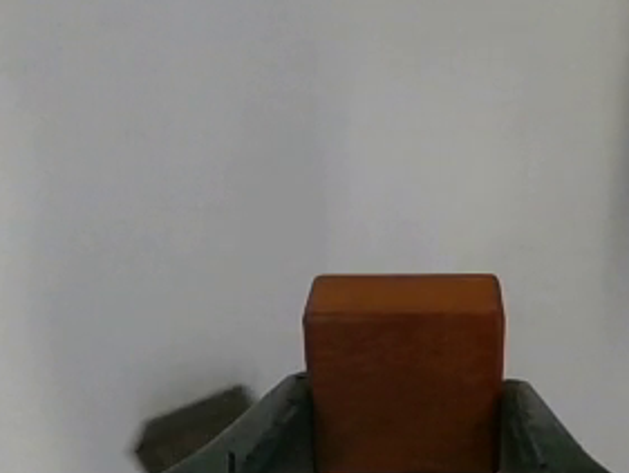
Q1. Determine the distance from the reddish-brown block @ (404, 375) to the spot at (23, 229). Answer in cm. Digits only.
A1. 14

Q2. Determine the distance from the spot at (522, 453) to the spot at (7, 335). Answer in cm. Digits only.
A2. 17

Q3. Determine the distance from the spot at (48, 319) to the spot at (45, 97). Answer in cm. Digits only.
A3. 6

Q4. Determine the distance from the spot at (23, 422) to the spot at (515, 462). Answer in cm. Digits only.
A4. 18

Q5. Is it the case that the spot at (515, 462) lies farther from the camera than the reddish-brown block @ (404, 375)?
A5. no

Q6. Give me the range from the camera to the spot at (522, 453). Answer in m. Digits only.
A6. 0.10

